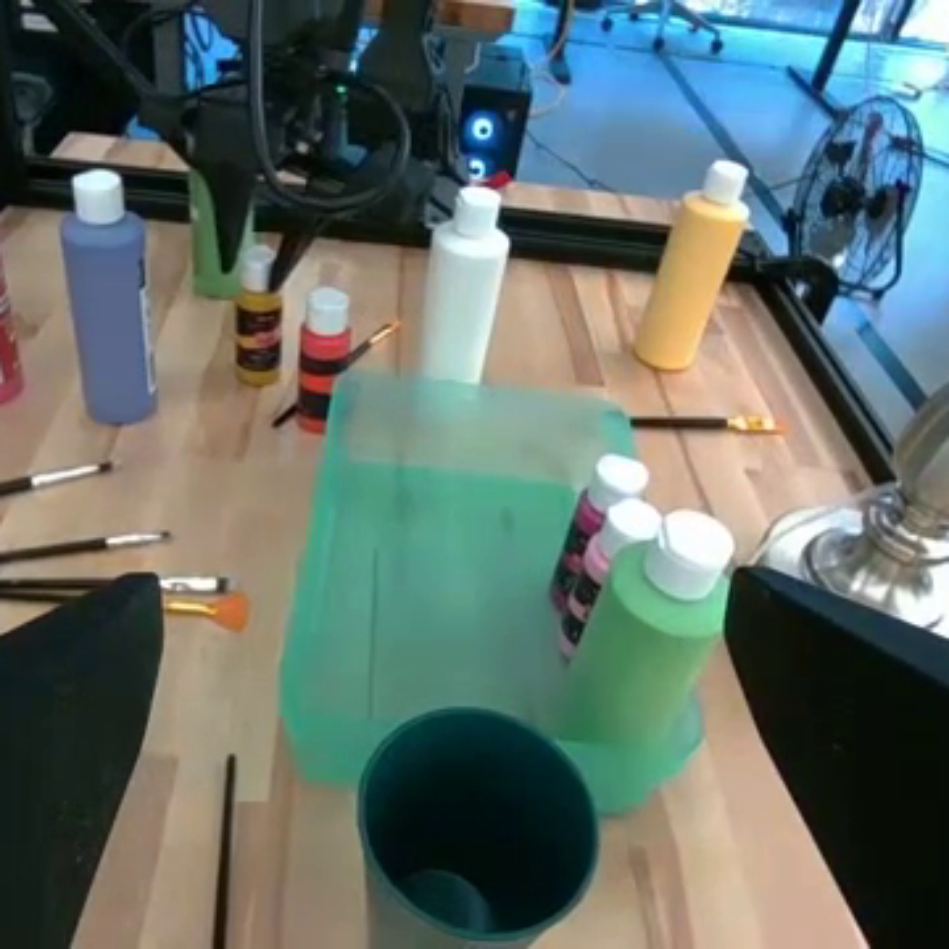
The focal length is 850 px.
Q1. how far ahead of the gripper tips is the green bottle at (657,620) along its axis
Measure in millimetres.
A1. Roughly 184 millimetres.

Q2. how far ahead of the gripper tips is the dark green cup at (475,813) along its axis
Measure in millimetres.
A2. Roughly 177 millimetres.

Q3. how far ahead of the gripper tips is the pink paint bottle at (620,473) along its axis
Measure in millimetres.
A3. Roughly 308 millimetres.

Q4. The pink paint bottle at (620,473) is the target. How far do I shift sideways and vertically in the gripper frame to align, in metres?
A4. It's 0.108 metres right and 0.098 metres down in the gripper's frame.

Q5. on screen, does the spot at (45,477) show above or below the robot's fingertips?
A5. The spot at (45,477) appears above the robot's fingertips in the photo.

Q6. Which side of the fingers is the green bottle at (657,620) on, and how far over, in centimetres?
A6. 9.2 centimetres right, more or less.

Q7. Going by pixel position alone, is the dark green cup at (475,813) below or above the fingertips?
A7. In the image, the dark green cup at (475,813) is below the fingertips.

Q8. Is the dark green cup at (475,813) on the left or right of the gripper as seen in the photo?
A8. Right.

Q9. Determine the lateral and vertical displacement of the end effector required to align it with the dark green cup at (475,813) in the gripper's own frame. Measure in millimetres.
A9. To line the gripper up with the dark green cup at (475,813) in its own frame, it should move 26 millimetres right and 196 millimetres down.

